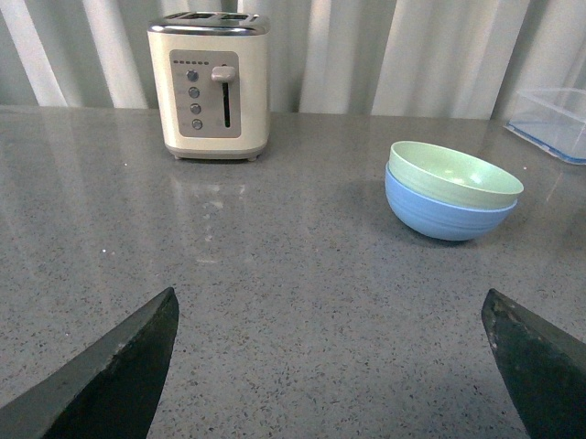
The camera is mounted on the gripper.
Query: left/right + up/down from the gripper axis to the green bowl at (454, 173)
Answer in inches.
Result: right: 7.3, down: 3.7
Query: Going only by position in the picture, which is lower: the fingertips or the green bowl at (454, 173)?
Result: The fingertips
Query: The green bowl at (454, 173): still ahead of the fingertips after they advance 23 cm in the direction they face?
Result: Yes
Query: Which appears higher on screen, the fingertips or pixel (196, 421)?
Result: The fingertips
